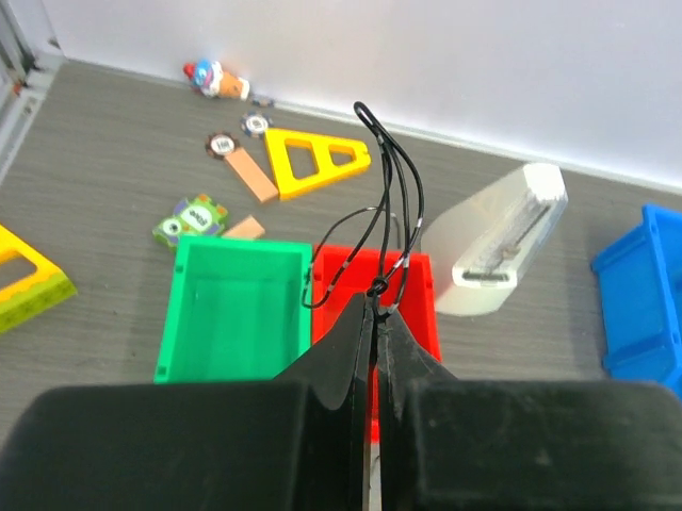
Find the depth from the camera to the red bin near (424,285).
~45.6 centimetres
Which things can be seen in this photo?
There is a black cable held by a gripper, some coloured bins, yellow plastic pieces, wooden blocks, round chips, a white container and small colourful toys.
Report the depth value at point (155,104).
~58.4 centimetres
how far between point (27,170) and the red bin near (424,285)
~43.5 centimetres
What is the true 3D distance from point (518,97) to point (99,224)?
~53.1 centimetres
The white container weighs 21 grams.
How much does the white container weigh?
The white container weighs 21 grams.
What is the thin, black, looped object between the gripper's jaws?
A bundled cable
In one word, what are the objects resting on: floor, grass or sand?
Floor
